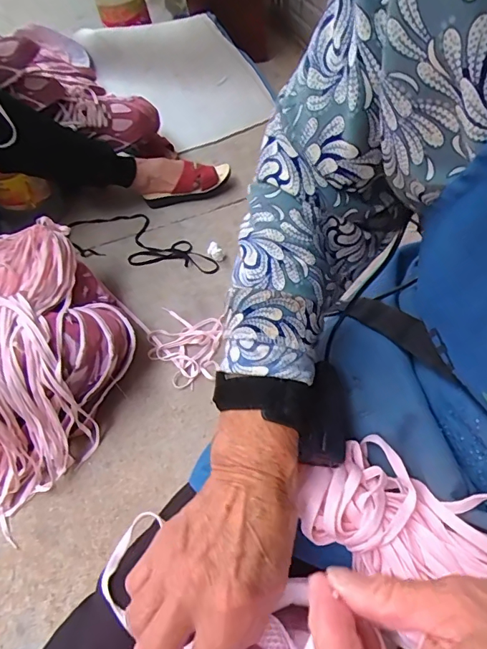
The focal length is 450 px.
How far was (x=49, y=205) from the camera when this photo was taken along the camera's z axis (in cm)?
115.5

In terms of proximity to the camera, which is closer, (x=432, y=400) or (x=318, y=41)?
(x=318, y=41)

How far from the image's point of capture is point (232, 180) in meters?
1.206

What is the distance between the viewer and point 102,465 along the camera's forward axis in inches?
30.63

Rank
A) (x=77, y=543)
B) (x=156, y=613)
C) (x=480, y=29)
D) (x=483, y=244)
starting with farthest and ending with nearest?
1. (x=77, y=543)
2. (x=156, y=613)
3. (x=483, y=244)
4. (x=480, y=29)

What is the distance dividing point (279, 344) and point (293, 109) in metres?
0.147

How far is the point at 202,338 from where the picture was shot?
2.943 ft

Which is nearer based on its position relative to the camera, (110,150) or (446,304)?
(446,304)

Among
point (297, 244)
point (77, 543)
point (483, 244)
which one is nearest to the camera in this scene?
point (483, 244)

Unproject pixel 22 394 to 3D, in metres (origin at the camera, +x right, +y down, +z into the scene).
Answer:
(-0.335, 0.106, 0.690)

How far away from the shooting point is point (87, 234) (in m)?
1.173

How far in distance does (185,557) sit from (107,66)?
1825 millimetres

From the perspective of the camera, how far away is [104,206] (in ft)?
3.845

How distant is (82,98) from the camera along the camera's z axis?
1.084 metres

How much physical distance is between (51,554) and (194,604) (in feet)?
1.877

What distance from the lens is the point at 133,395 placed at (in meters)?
0.843

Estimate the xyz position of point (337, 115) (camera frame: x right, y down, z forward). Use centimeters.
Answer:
(5.3, -11.8, 25.7)

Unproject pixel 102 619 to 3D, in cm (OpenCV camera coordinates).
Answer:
(-11.3, 23.5, 36.2)

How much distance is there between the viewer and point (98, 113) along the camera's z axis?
1084 millimetres

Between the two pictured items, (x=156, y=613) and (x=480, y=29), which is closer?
(x=480, y=29)

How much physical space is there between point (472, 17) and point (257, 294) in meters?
0.177

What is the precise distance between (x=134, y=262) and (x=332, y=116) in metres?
0.878

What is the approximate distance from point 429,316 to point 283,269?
0.100m
